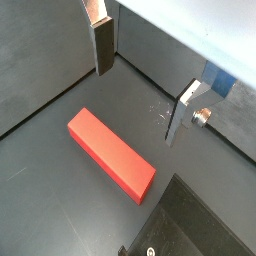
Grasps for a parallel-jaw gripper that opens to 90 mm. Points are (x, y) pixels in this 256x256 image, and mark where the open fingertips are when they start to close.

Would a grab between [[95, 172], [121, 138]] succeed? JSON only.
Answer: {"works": true}

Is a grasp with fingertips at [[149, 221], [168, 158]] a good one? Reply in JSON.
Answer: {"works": false, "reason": "slips"}

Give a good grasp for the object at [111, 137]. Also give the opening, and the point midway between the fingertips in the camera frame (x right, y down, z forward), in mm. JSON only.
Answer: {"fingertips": [[91, 177], [124, 134]], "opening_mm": 79, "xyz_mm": [-26, 31, 259]}

